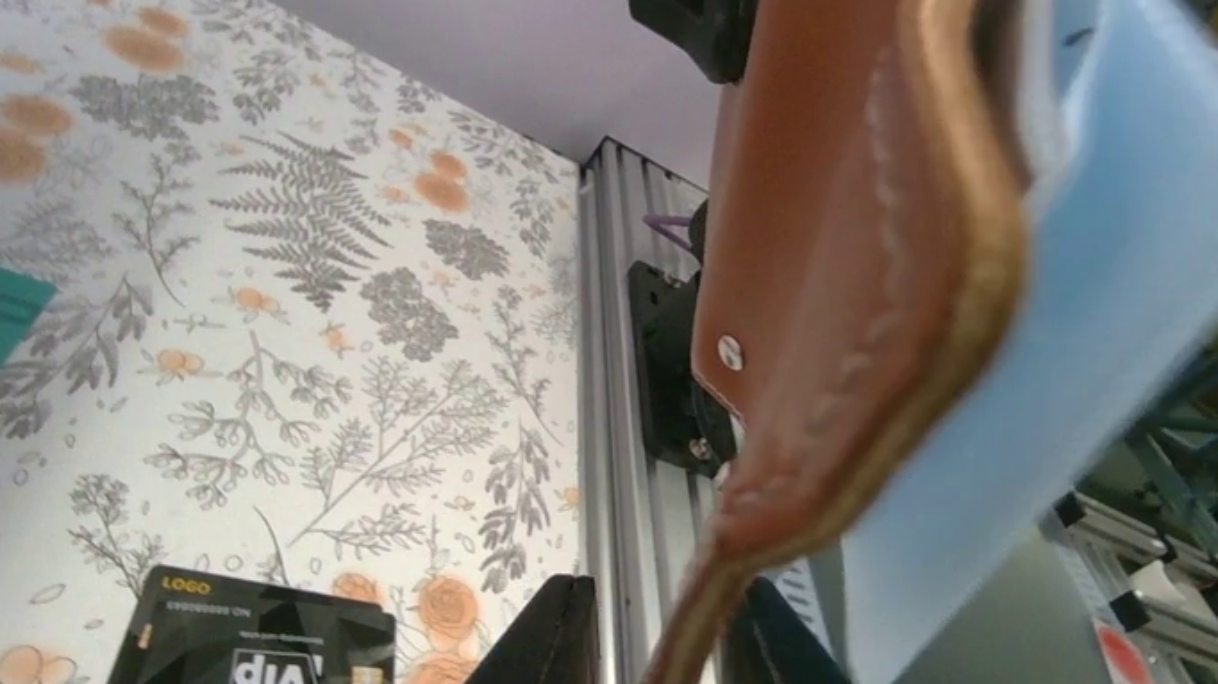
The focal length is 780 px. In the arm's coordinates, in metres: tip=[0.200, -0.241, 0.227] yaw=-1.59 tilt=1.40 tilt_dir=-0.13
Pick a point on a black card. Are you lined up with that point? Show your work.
Black card: at (268, 672)
Spot straight below the gripper: (662, 620)
Gap right in the image ≈ -0.026 m
Gap up in the image ≈ 0.092 m, ignoring height (the point only appears below the landing spot because of the viewpoint)
Image right, in the arm's axes = (cos(yaw), sin(yaw)) = (cos(-1.59), sin(-1.59)) = (-0.019, -1.000)
Image up, in the arm's axes = (-sin(yaw), cos(yaw)) = (1.000, -0.019)
Move = gap right × image right + gap up × image up = -0.026 × (-0.019, -1.000) + 0.092 × (1.000, -0.019) = (0.092, 0.024) m
Target = tip + move = (0.200, -0.241) + (0.092, 0.024) = (0.292, -0.217) m
Distance to move = √(0.092² + 0.024²) = 0.095 m
Lined up (within 0.02 m)? 0.095 ≥ 0.02, so no
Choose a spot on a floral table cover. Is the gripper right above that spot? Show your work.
Floral table cover: at (274, 409)
Spot straight below the gripper: (662, 620)
Gap right in the image ≈ -0.068 m
Gap up in the image ≈ 0.204 m
Image right, in the arm's axes = (cos(yaw), sin(yaw)) = (cos(-1.59), sin(-1.59)) = (-0.019, -1.000)
Image up, in the arm's axes = (-sin(yaw), cos(yaw)) = (1.000, -0.019)
Move = gap right × image right + gap up × image up = -0.068 × (-0.019, -1.000) + 0.204 × (1.000, -0.019) = (0.205, 0.064) m
Target = tip + move = (0.200, -0.241) + (0.205, 0.064) = (0.405, -0.177) m
Distance to move = √(0.205² + 0.064²) = 0.215 m
Lined up (within 0.02 m)? 0.215 ≥ 0.02, so no
